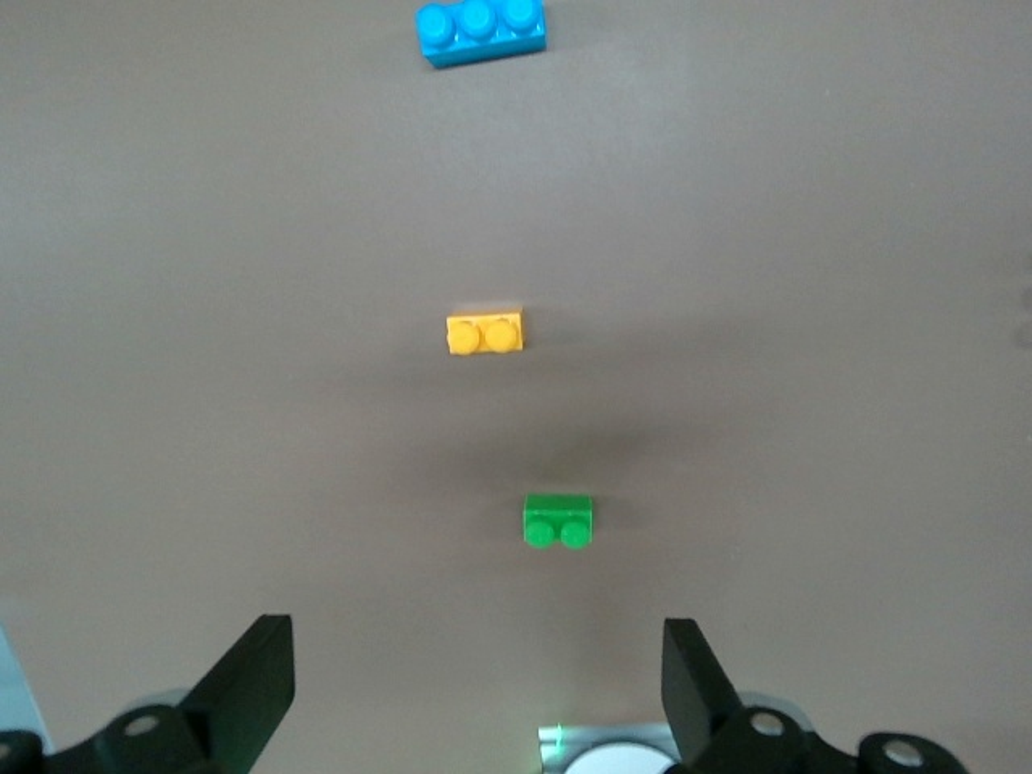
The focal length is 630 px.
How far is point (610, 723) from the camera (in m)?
0.679
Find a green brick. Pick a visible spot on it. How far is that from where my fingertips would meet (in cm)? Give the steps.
Where the fingertips would meet: pixel (481, 630), depth ≈ 16.4 cm
Green brick: pixel (558, 523), depth ≈ 56.8 cm
Forward = object depth − fingertip depth = 56.8 − 16.4 = 40.4 cm
Right of the fingertips ≈ 4.5 cm
Down from the fingertips ≈ 5.5 cm
Distance = √(forward² + right² + down²) = √(40.4² + 4.5² + 5.5²) = 41.0 cm
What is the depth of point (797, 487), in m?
0.589
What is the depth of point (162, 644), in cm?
68.3
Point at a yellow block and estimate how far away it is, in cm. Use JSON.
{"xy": [486, 332], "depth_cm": 52.1}
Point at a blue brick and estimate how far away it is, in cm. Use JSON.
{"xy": [479, 31], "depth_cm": 46.0}
